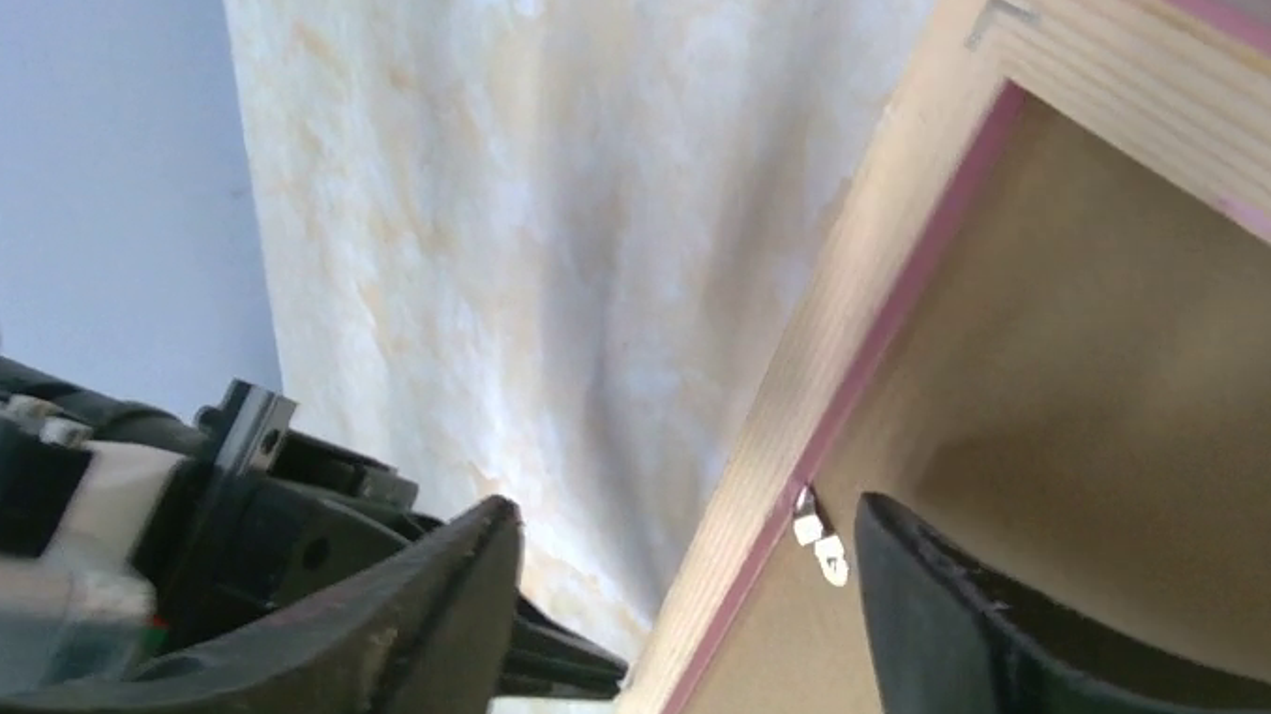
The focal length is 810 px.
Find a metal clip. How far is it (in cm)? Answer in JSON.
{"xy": [810, 529], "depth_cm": 17.6}
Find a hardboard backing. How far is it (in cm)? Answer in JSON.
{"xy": [1180, 437], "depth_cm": 11.5}
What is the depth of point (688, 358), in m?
0.21
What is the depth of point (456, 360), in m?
0.33
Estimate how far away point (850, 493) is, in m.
0.17
